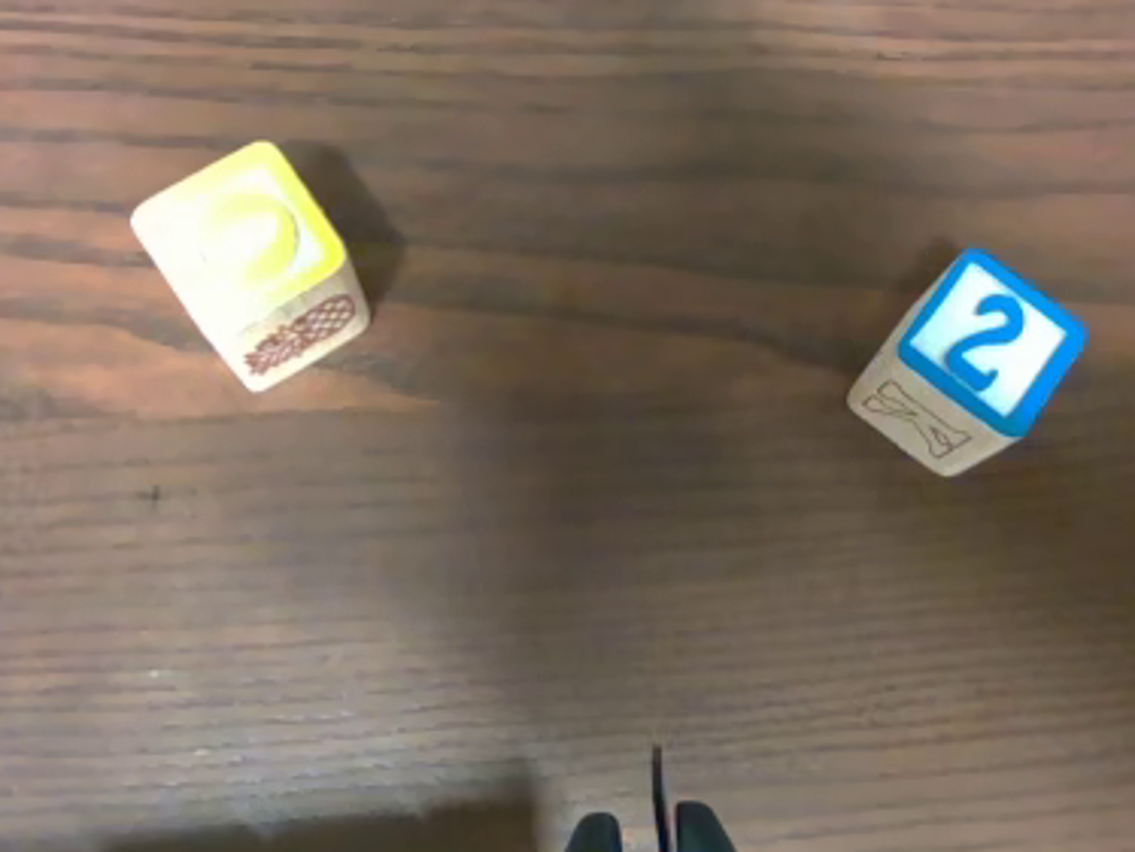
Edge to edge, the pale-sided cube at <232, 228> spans 29 mm.
